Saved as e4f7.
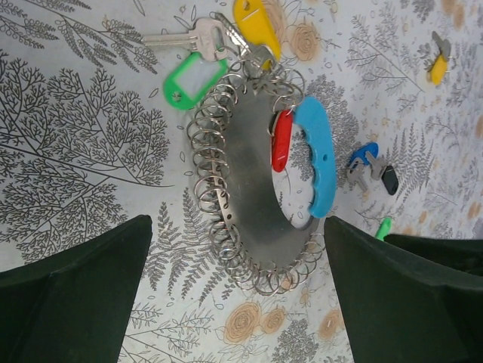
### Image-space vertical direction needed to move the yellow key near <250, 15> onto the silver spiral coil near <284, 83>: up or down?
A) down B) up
A

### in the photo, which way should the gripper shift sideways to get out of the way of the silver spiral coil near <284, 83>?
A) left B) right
A

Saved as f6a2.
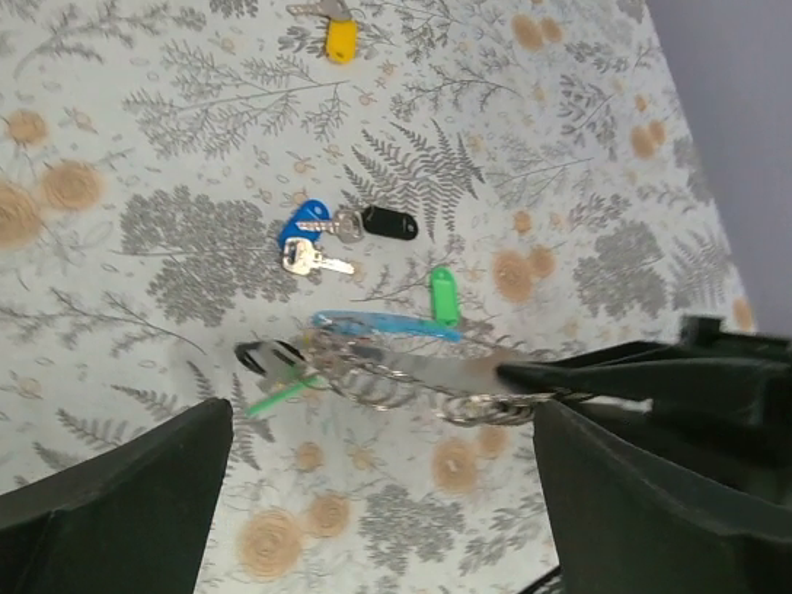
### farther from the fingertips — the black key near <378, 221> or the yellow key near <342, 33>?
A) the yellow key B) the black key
A

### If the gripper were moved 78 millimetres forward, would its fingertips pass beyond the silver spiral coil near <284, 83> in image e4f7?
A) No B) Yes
A

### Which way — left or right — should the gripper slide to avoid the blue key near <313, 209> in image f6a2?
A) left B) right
B

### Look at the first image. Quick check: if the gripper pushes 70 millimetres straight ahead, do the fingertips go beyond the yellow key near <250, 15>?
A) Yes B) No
B

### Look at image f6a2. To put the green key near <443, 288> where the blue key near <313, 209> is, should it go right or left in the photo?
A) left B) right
A

